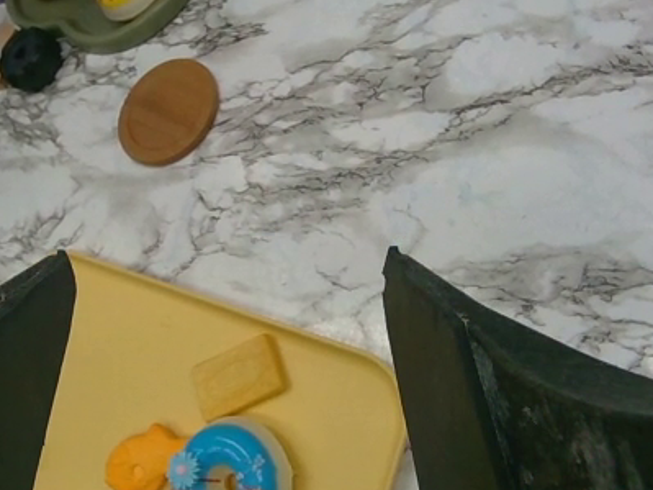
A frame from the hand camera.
In this image, is the biscuit narrower than 20 millimetres?

Nope

How far into the scene is the blue doughnut, counting from the camera, in millimetres? Leave out the unit.

345

I'd like the distance from the camera to the biscuit. (in millimetres) Leave out the unit.

382

